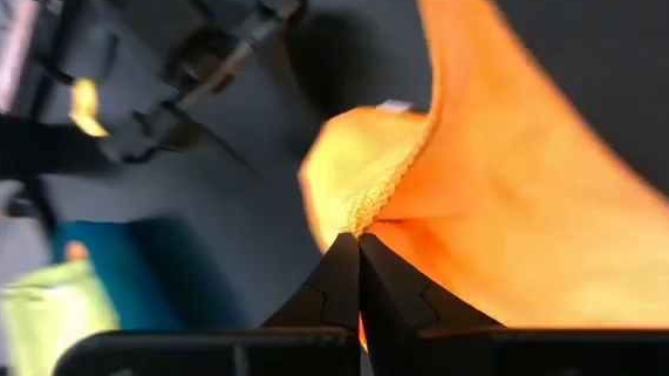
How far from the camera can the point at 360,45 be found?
29.2 centimetres

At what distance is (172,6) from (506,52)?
0.643 feet

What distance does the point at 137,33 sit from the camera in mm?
207

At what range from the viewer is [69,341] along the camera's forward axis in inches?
15.95

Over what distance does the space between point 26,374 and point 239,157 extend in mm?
359

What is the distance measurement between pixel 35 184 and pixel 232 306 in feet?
1.616

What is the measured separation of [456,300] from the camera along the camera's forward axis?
68 millimetres

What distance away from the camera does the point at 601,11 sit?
20.6 centimetres

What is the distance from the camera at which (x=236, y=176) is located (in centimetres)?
37.3

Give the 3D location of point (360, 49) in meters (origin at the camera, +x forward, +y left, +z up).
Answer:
(0.292, -0.020, 0.106)

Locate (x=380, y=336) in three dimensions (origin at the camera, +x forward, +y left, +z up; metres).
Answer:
(0.079, -0.009, -0.031)

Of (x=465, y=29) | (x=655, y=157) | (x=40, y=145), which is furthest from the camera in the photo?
(x=40, y=145)

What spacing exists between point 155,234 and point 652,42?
0.476 metres

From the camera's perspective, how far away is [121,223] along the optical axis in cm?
47.4

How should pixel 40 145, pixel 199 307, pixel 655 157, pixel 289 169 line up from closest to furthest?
pixel 655 157
pixel 289 169
pixel 199 307
pixel 40 145

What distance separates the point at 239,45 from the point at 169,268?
293 millimetres

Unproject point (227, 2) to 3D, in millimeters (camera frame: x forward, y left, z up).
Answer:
(368, 105, 182)

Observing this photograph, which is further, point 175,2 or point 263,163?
point 263,163

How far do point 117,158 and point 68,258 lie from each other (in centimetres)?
27.4

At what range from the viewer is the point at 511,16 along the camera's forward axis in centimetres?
23.1

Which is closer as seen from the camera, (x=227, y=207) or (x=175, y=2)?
(x=175, y=2)

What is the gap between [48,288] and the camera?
41.2 centimetres

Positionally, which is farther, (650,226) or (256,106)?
(256,106)
